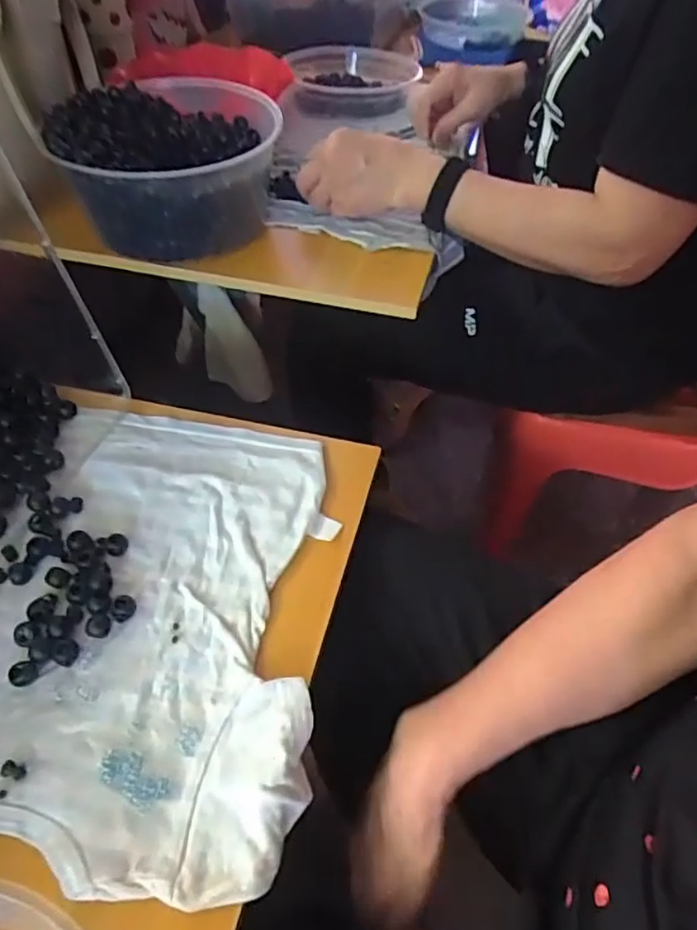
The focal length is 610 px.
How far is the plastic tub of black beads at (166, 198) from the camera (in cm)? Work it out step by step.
Opposite edges: (52, 158), (273, 158)
Physical size ≈ 22.1 cm
Apparent size = 273 - 52 = 221 px
Distance = focal length · physical size / apparent size = 610 · 22.1 / 221 = 61.0 cm
